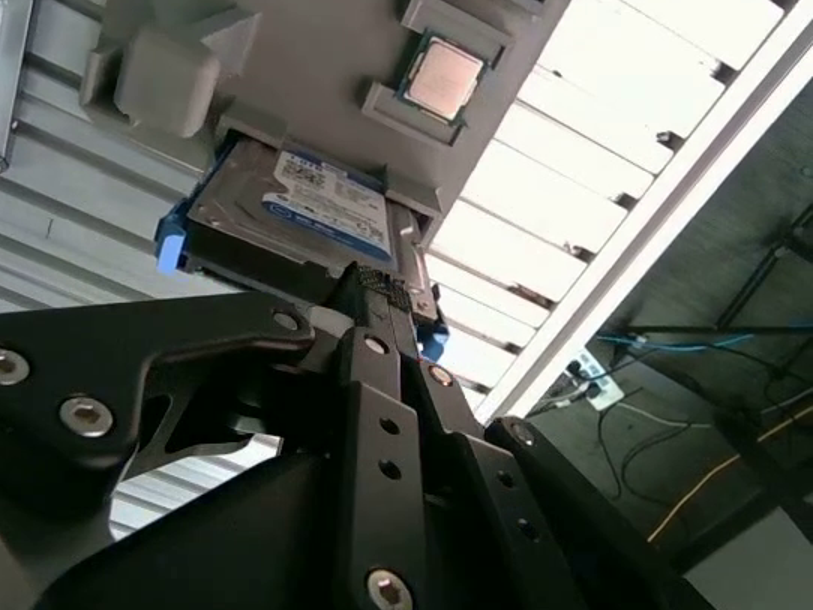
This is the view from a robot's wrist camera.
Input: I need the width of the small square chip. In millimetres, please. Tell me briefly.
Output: About 35 millimetres.
